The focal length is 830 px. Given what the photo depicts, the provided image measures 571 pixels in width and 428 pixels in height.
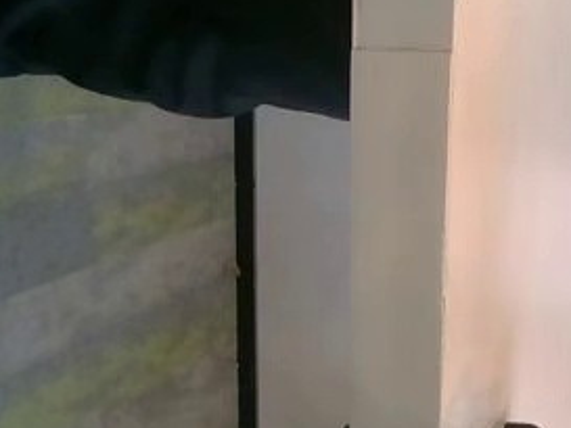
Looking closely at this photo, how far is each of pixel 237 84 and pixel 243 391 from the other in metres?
1.044

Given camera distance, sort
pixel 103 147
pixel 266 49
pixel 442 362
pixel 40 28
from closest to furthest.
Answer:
pixel 442 362
pixel 266 49
pixel 40 28
pixel 103 147

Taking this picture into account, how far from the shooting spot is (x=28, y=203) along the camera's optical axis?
1.133m

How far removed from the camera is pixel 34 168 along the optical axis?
113.8cm

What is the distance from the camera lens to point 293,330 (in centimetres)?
161.2

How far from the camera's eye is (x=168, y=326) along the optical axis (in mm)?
1445

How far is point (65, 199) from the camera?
1.195 m

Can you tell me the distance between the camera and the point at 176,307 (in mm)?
1458

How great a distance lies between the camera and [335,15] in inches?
26.49

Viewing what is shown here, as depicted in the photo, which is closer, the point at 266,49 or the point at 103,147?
the point at 266,49

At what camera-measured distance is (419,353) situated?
120 mm

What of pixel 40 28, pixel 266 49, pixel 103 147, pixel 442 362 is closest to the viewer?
pixel 442 362

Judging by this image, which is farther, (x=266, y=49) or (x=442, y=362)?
(x=266, y=49)

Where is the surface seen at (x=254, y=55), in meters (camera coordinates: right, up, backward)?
(-0.025, 0.136, -0.720)

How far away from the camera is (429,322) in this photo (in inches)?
4.68

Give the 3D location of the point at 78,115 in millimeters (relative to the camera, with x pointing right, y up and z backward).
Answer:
(-286, 137, -1199)

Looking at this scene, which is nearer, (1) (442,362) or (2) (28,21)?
(1) (442,362)

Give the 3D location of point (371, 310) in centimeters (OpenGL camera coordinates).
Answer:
(1.3, -1.4, -12.1)

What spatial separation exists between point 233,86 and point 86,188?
539 millimetres

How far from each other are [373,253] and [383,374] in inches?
0.74

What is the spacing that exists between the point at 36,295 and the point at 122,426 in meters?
0.310

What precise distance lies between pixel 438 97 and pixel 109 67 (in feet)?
2.355

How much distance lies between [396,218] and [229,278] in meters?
1.494
